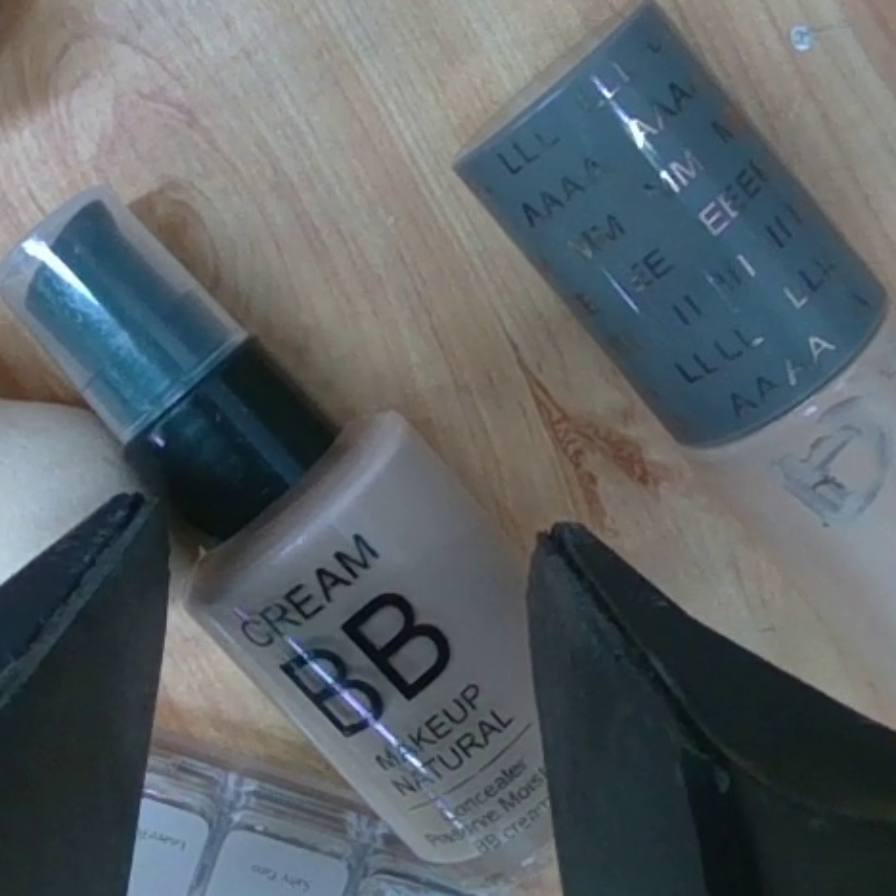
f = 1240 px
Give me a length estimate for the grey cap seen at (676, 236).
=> about 46 mm
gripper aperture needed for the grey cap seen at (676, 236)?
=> about 28 mm
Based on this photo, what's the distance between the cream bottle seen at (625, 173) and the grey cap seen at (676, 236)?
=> about 9 mm
